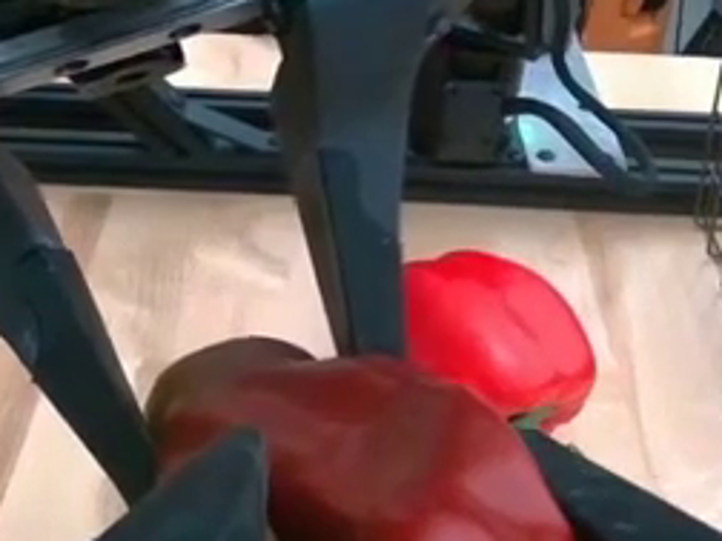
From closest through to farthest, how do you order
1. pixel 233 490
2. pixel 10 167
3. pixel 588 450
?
pixel 233 490 → pixel 10 167 → pixel 588 450

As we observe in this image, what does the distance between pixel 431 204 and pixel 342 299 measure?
13.12 inches

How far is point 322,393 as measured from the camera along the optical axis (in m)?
0.114

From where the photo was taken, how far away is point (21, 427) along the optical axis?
1.133 feet

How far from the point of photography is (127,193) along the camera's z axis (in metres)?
0.473

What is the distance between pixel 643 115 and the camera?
1.726ft

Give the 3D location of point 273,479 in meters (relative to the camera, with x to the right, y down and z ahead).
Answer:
(-0.010, 0.023, 0.098)

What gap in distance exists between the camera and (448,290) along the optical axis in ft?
1.047

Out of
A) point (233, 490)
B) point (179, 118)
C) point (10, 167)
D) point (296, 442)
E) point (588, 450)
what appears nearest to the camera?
point (233, 490)

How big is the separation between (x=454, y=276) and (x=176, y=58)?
16.1 centimetres

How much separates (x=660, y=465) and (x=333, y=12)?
0.264 meters

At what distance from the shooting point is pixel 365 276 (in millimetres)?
154

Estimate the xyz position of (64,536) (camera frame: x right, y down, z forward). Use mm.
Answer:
(-102, 92, 309)

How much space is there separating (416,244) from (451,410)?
0.358 m

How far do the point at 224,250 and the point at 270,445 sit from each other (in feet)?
1.119

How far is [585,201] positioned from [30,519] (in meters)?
0.311

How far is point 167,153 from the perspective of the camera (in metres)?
0.472

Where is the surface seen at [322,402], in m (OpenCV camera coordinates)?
(-0.005, 0.016, 0.112)

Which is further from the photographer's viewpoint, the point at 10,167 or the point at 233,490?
the point at 10,167

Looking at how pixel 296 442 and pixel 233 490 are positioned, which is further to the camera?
pixel 296 442

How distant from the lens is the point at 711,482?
13.76 inches

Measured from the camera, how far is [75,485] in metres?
0.325

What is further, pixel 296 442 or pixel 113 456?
pixel 113 456
